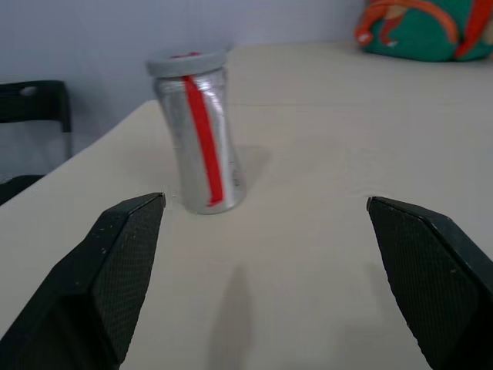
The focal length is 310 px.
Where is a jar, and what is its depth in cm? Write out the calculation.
Position in the image: (199, 131)
Edges: (187, 52), (204, 213)
Apparent span = √((204 − 187)² + (213 − 52)²) = 162 px
Actual span ≈ 10.6 cm
Distance from the camera = focal length × actual span ÷ apparent span = 310 × 10.6 ÷ 162 = 20.3 cm
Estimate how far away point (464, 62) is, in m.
0.467
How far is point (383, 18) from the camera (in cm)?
53.2
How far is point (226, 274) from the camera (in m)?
0.168
